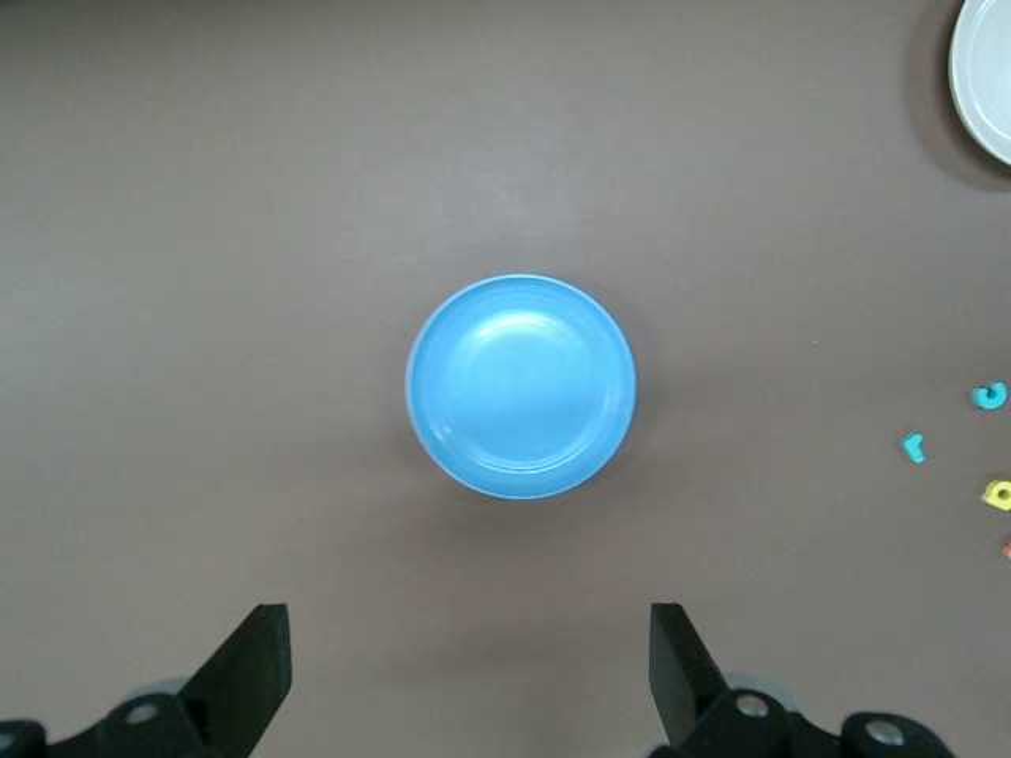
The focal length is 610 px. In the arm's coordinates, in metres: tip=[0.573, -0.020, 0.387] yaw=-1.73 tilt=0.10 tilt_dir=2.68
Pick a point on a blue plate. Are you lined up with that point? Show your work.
Blue plate: pixel (522, 387)
Where the gripper would land: (511, 376)
Offset right in the image ~ 0.009 m
Offset up in the image ~ -0.011 m
Image right, in the arm's axes = (cos(yaw), sin(yaw)) = (cos(-1.73), sin(-1.73)) = (-0.159, -0.987)
Image up, in the arm's axes = (-sin(yaw), cos(yaw)) = (0.987, -0.159)
Move = offset right * image right + offset up * image up = 0.009 * (-0.159, -0.987) + (-0.011) * (0.987, -0.159) = (-0.012, -0.007) m
New position = tip + move = (0.573, -0.020) + (-0.012, -0.007) = (0.561, -0.027) m
Length of the move = sqrt((-0.012)**2 + (-0.007)**2) = 0.014 m
Lined up (within 0.02 m)? 0.014 < 0.02, so yes
